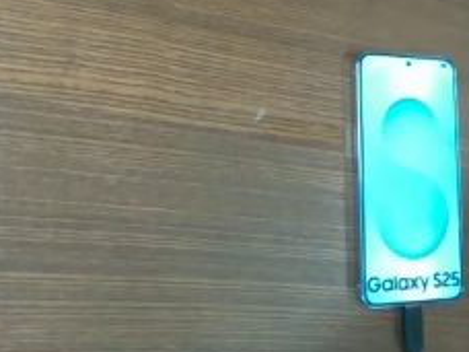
(1) What distance separates the phone from the camera, in cm? Roughly is fine.
Solution: 40
(2) Report the longest visible dimension of the phone. I need it in cm. Roughly is fine.
Solution: 14
